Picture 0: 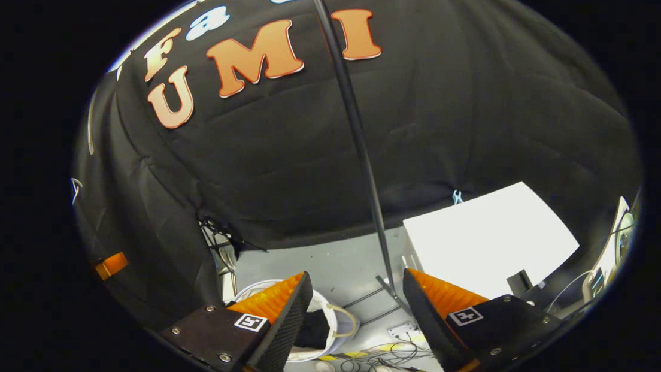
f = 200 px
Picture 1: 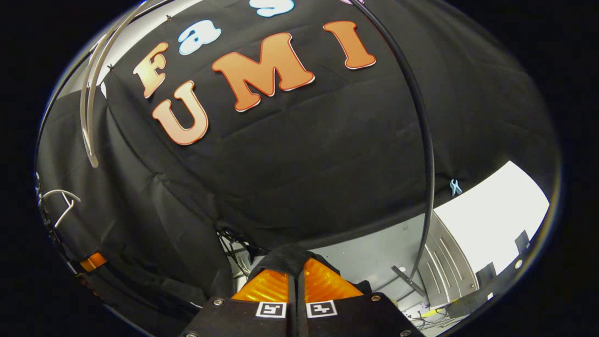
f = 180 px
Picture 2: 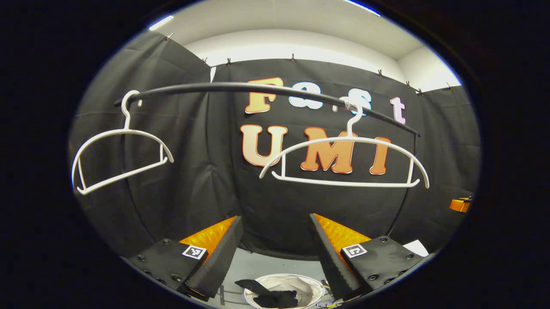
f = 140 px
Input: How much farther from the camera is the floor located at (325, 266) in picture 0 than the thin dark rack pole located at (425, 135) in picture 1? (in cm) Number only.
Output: 98.7
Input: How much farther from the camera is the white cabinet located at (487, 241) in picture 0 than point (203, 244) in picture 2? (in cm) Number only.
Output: 30.7
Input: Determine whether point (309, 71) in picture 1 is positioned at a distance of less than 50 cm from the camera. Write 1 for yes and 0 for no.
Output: 0
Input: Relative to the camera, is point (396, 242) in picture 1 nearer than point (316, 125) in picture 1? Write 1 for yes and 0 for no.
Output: 0
